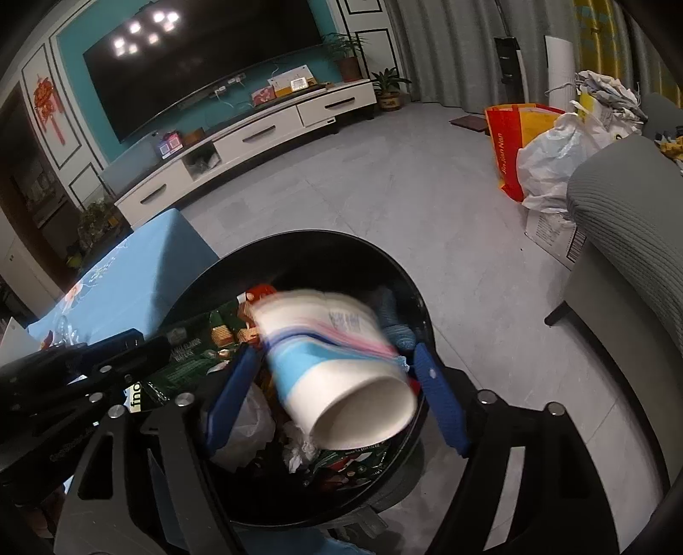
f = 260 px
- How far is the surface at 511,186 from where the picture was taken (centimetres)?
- approx. 77.4 centimetres
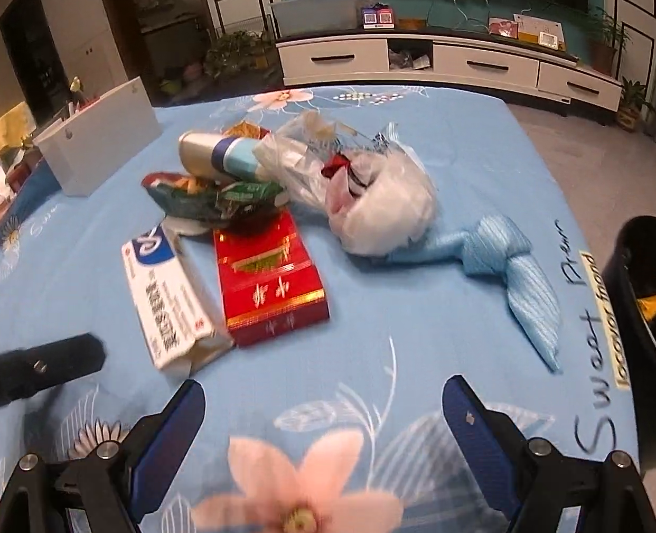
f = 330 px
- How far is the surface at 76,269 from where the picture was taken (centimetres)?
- approx. 26.4 centimetres
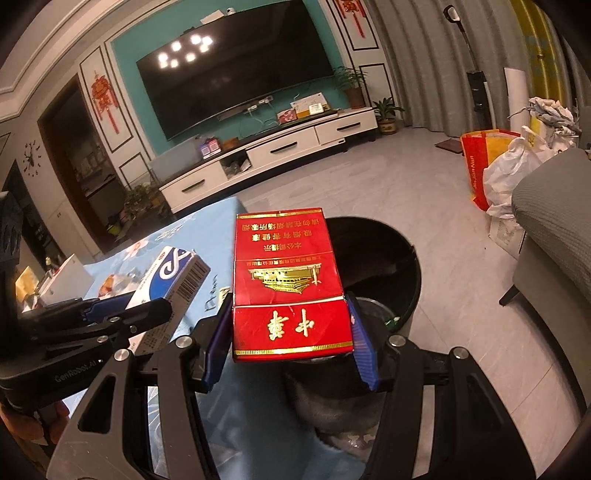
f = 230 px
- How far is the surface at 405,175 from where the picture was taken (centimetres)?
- approx. 125.6 centimetres
